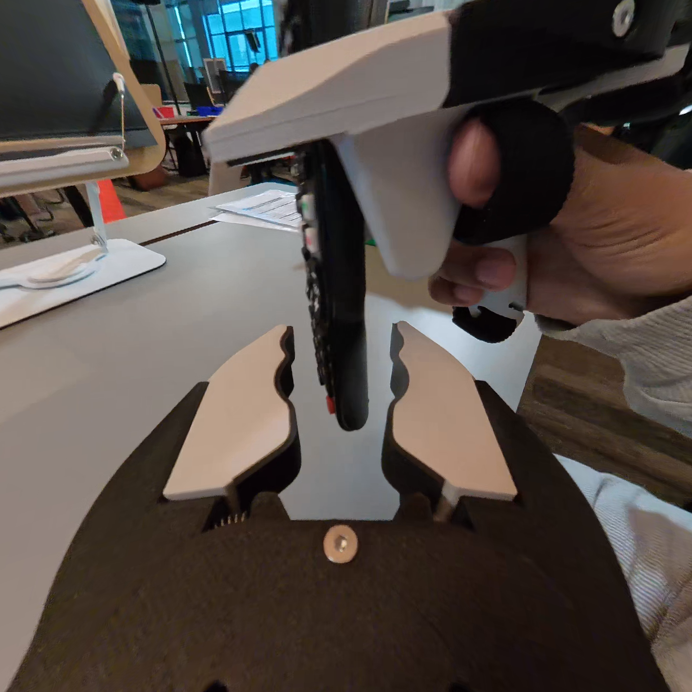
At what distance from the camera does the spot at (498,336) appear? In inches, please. ~6.0 in
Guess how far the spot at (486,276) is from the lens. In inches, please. ~4.6 in
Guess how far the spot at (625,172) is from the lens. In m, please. ~0.083 m
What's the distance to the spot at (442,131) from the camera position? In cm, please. ~7.5 cm
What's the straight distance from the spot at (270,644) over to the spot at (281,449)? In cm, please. ~3.5 cm
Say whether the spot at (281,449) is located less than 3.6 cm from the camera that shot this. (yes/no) No
